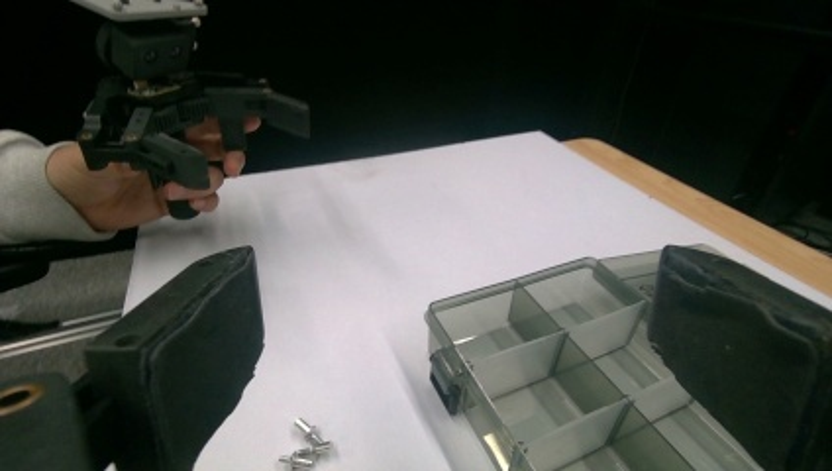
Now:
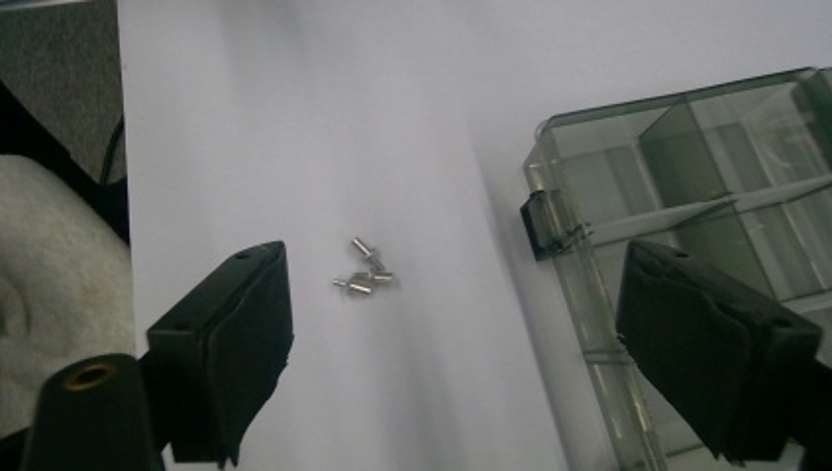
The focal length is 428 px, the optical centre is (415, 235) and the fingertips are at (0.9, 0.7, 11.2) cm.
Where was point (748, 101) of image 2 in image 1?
[568, 284]
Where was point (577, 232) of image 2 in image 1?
[464, 370]
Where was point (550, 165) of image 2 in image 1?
[435, 332]
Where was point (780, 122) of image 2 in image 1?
[596, 295]
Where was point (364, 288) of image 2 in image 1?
[306, 460]
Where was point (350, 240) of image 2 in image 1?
[293, 422]
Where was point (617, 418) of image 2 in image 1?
out of view
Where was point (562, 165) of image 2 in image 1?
[445, 333]
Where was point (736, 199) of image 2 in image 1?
[569, 331]
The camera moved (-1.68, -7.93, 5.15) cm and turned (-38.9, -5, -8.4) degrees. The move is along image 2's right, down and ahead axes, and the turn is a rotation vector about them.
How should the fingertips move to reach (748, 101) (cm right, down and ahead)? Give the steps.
Same point in image 1: (568, 284)
Lens distortion: small
Without the rotation = (568, 284) rotated by (38.9, 5, 8.4) degrees = (655, -7)
Shift in y = -7 - 101 = -108 px
Pixels from centre = -7 - 235 = -242 px
Depth = (focal length * move down - pixels from centre * move ahead) / shift = (428 * (-7.93) - (-242) * 5.15) / (-108) = (-3394.04 - (-1246.3)) / (-108) = -2147.74 / (-108) = 19.9 cm
Right of the camera ~ 15.7 cm
Down from the camera ~ -6.3 cm
From the fingertips = (right, down, depth) - fingertips = (15.7, -6.3, 19.9) - (0.9, 0.7, 11.2) = (14.8, -7.0, 8.7) cm
Between the fingers? no
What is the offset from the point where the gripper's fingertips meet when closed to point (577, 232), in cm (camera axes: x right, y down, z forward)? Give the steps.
Same point in image 1: (464, 370)
Lens distortion: small
Without the rotation = (464, 370) rotated by (38.9, 5, 8.4) degrees = (506, 77)
Shift in y = 77 - 232 = -155 px
Pixels from centre = 77 - 235 = -158 px
Depth = (focal length * move down - pixels from centre * move ahead) / shift = (428 * (-7.93) - (-158) * 5.15) / (-155) = (-3394.04 - (-813.7)) / (-155) = -2580.34 / (-155) = 16.6 cm
Right of the camera = (x - centre x) * depth / focal length = (577 - 415) * 16.6 / 428 = 6.3 cm
Down from the camera = (y - centre y) * depth / focal length = (232 - 235) * 16.6 / 428 = -0.1 cm
From the fingertips = (right, down, depth) - fingertips = (6.3, -0.1, 16.6) - (0.9, 0.7, 11.2) = (5.4, -0.8, 5.4) cm
Between the fingers? no
